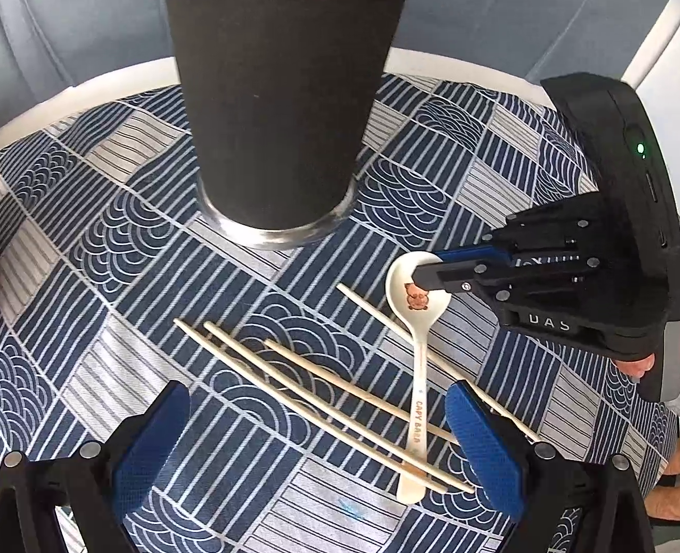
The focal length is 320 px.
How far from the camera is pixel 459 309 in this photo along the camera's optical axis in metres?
0.209

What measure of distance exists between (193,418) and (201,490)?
0.143 feet

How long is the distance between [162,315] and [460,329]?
19.4 centimetres

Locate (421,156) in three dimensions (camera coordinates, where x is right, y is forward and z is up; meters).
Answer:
(0.073, 0.265, 0.107)

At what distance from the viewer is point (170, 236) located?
0.194 metres

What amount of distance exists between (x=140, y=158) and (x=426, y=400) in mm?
277

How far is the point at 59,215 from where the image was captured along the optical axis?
0.182 metres

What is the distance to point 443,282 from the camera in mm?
176

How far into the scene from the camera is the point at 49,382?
0.136 metres

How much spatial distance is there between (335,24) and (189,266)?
0.163 meters

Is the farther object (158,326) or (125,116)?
(125,116)

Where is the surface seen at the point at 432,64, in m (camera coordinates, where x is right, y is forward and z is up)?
(0.135, 0.361, 0.296)

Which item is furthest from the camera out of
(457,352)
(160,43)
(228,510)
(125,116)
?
(160,43)

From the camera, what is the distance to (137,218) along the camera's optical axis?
192mm

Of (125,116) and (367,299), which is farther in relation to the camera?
(125,116)

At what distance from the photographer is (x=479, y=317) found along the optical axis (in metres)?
0.212

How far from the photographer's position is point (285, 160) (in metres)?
0.143

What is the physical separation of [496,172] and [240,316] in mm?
270

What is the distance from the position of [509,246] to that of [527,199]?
0.503ft

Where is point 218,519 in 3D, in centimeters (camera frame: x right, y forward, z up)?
(-6.6, 13.0, -13.6)

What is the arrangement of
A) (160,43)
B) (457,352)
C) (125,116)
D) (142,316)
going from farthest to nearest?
(160,43) → (125,116) → (457,352) → (142,316)

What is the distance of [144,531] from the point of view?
116 mm

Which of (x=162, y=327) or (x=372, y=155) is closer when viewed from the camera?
(x=162, y=327)
